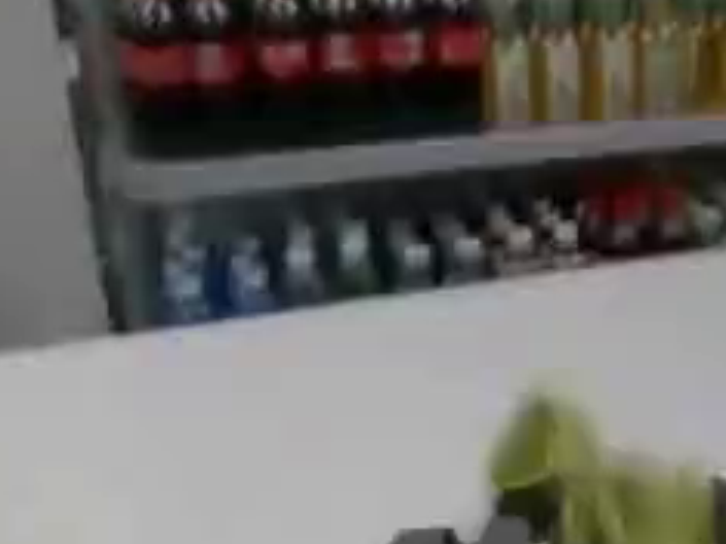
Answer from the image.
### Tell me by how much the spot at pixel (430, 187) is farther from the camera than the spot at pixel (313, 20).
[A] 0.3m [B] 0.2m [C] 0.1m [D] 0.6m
A

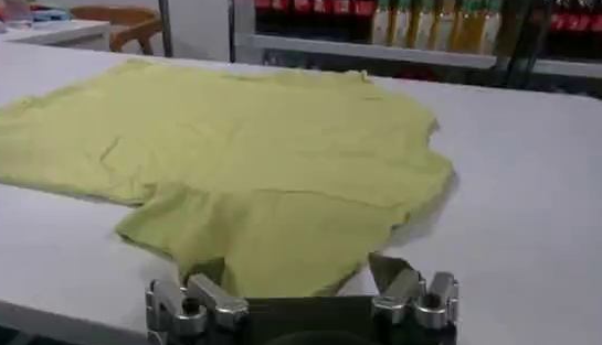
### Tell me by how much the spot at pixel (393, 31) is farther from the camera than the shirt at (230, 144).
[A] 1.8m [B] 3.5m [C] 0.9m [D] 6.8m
C

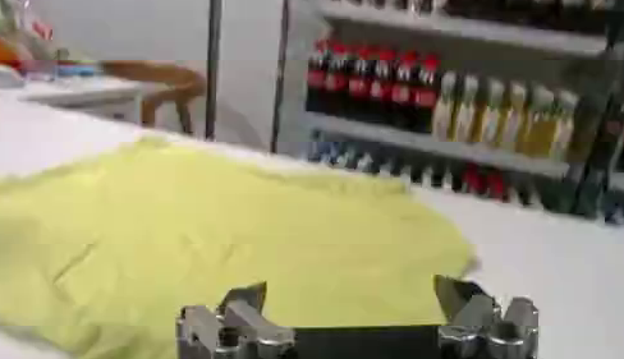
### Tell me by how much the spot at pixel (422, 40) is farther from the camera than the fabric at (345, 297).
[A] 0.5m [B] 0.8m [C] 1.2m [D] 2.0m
C

